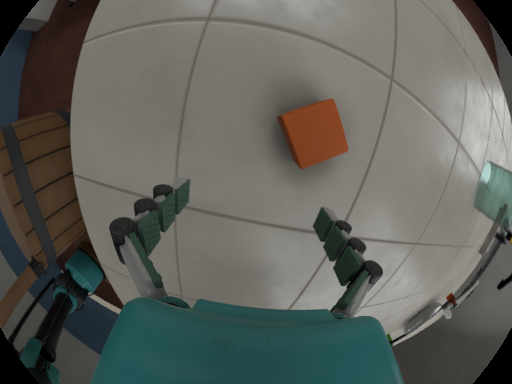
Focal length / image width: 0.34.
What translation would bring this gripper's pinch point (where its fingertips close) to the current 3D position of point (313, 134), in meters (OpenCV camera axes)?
(0.049, -0.059, -0.014)

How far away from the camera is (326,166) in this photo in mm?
181

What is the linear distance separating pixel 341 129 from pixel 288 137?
0.048 m

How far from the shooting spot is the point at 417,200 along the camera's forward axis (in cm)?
19.9

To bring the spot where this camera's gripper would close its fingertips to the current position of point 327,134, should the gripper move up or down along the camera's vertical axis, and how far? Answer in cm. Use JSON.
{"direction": "up", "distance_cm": 6.0}

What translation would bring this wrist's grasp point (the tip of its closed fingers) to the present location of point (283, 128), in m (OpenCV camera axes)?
(0.025, -0.067, -0.003)

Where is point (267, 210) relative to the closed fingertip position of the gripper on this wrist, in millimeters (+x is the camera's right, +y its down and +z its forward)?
(14, 11, 53)

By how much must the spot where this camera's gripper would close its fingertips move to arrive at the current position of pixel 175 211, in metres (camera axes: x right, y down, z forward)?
(-0.062, 0.004, -0.024)

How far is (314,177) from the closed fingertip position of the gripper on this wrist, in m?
0.080

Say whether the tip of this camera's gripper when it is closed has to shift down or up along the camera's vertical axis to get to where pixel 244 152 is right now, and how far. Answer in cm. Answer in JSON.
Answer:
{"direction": "up", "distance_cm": 5.1}

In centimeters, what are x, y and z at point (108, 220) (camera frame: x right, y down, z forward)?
(-24.4, 4.7, 21.4)

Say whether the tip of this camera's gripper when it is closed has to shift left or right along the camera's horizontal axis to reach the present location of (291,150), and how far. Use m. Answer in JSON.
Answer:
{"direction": "right", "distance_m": 0.034}

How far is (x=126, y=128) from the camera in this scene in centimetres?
16.0

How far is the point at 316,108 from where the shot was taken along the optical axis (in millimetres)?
126

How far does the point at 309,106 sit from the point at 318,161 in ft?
0.158

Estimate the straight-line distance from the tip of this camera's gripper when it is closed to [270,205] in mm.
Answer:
54

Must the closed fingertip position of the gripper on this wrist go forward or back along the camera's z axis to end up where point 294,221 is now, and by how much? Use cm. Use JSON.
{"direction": "forward", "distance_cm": 6.0}

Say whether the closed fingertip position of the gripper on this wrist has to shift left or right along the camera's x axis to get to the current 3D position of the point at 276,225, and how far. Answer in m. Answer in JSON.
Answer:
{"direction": "right", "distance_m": 0.026}

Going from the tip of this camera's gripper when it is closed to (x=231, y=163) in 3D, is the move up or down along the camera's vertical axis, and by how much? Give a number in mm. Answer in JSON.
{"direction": "up", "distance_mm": 41}
